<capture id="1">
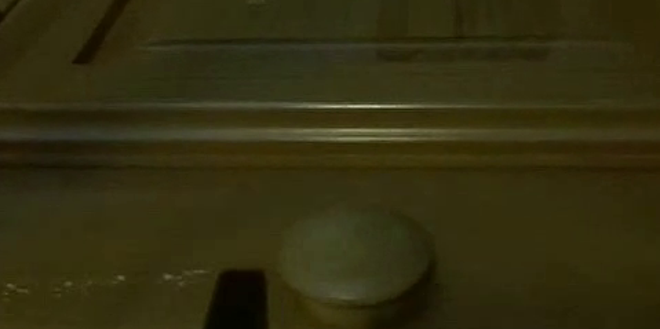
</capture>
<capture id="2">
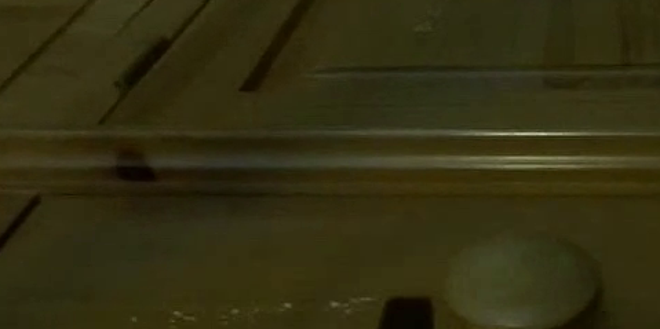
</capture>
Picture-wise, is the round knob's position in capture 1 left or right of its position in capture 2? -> left
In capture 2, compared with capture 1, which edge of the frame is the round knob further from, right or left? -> left
